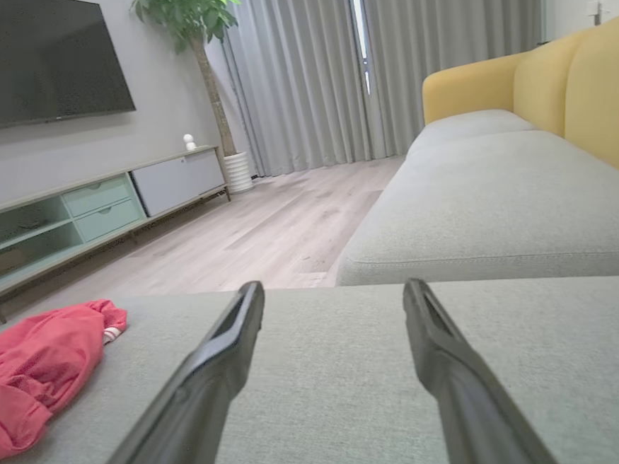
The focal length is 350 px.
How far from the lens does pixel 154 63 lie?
3.026m

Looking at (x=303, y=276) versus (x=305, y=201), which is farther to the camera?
(x=305, y=201)

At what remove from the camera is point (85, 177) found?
2391mm

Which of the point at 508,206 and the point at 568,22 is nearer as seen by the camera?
the point at 508,206

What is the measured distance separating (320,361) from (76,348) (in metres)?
0.246

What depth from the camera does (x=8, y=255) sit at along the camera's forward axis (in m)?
1.848

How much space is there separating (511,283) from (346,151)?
351.9cm

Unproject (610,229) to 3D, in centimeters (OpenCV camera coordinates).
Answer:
(42.8, -0.5, 46.8)

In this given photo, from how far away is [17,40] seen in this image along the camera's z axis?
2.041 m

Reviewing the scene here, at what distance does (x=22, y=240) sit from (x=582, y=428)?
2.238m

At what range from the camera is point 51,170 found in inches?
86.86

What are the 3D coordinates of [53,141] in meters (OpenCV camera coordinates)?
(-1.564, -0.553, 2.238)

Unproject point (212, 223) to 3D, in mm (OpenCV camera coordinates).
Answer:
(-689, -53, 2550)

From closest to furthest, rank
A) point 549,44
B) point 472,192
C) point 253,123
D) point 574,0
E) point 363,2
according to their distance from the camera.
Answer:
point 472,192 < point 549,44 < point 574,0 < point 363,2 < point 253,123

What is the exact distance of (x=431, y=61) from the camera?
320.3 centimetres

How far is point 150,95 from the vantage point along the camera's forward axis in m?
2.961

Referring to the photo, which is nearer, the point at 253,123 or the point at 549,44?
the point at 549,44

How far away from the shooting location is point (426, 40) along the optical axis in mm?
3166

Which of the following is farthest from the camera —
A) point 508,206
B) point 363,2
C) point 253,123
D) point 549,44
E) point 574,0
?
point 253,123

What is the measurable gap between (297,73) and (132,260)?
2.532 m

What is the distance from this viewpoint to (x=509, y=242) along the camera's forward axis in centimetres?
50.6

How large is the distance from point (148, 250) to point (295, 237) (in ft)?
3.464

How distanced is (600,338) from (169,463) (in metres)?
0.308
